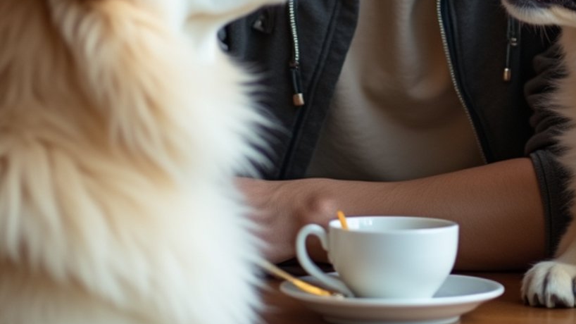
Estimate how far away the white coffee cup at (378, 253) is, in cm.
169.1
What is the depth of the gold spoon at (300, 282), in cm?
174.9
